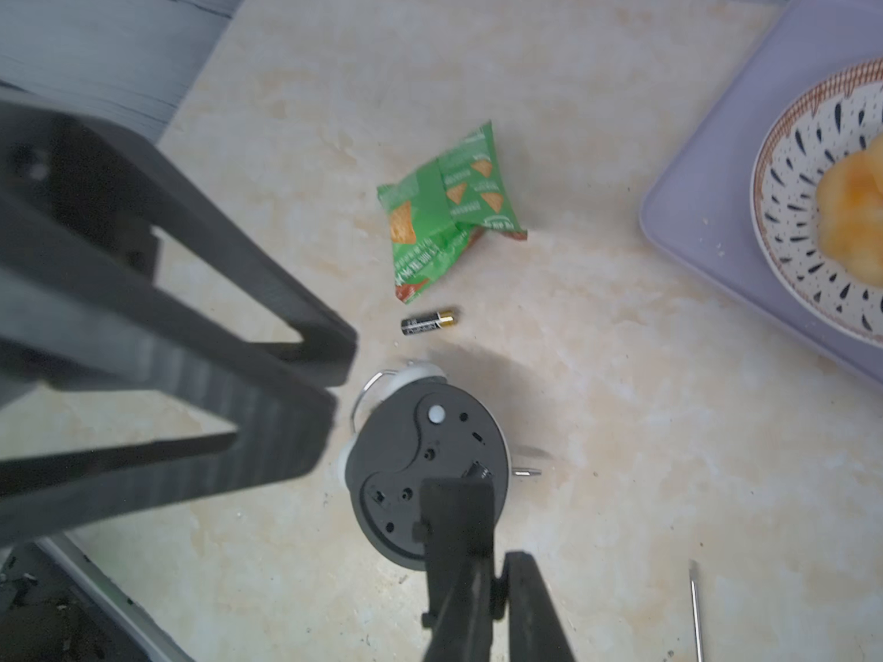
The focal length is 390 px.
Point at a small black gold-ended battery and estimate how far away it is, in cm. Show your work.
Position in the image: (440, 320)
Endpoints: (401, 327), (455, 316)
Size in pixels = √((455 − 401)² + (327 − 316)²) = 55 px
True size ≈ 4.9 cm
Depth = focal length × true size / size in pixels = 390 × 4.9 / 55 = 34.7 cm
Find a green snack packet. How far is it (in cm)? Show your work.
Position in the image: (478, 202)
Endpoints: (448, 199), (502, 181)
Size in pixels = √((502 − 448)² + (199 − 181)²) = 57 px
True size ≈ 4.5 cm
Depth = focal length × true size / size in pixels = 390 × 4.5 / 57 = 30.8 cm
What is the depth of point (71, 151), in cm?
8.1
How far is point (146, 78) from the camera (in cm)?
49.3
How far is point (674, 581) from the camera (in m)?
0.262
